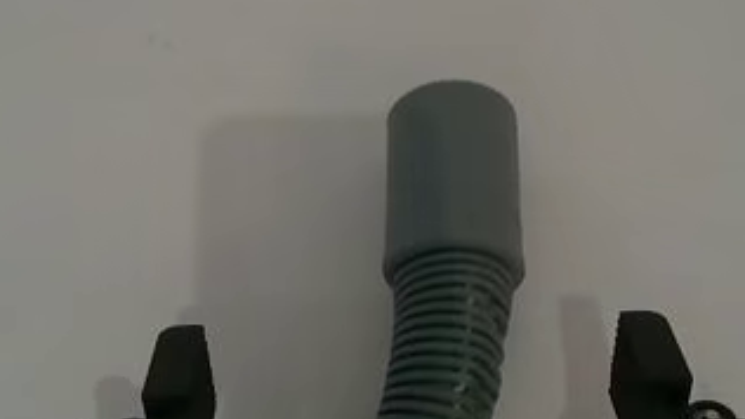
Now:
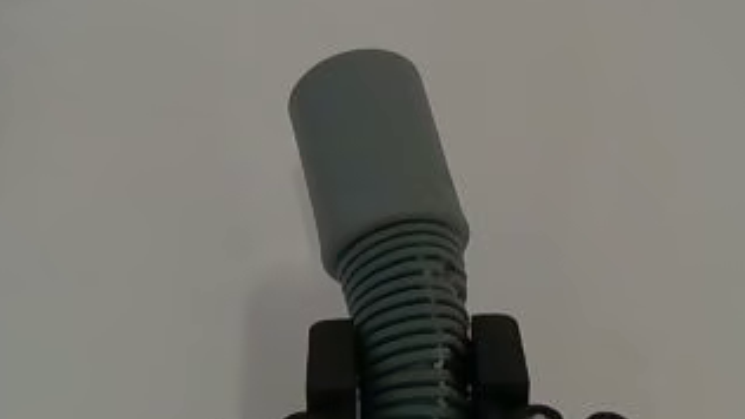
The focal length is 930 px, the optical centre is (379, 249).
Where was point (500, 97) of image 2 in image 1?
[465, 9]
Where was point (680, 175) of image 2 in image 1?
[658, 89]
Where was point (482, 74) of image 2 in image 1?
out of view
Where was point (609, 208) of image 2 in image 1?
[583, 127]
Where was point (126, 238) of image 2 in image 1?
[64, 175]
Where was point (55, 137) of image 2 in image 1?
out of view
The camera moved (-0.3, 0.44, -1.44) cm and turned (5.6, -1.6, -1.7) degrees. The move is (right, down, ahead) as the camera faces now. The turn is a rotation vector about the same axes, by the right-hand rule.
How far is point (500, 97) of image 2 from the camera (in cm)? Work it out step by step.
In image 1: (465, 9)
Lens distortion: small
Without the rotation = (465, 9) rotated by (-5.6, 1.6, 1.7) degrees = (495, 106)
Disparity in y = 106 - 97 = 9 px, too small to triangulate
Estimated depth ~ 24.2 cm
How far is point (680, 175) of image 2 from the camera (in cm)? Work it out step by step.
In image 1: (658, 89)
Lens distortion: small
Without the rotation = (658, 89) rotated by (-5.6, 1.6, 1.7) degrees = (686, 189)
Disparity in y = 189 - 175 = 14 px
Pixels from centre = 189 - 249 = -60 px
Depth = (focal length * move down - pixels from centre * move ahead) / disparity = (930 * 0.44 - (-60) * (-1.44)) / 14 = (409.2 - 86.4) / 14 = 322.8 / 14 = 23.1 cm
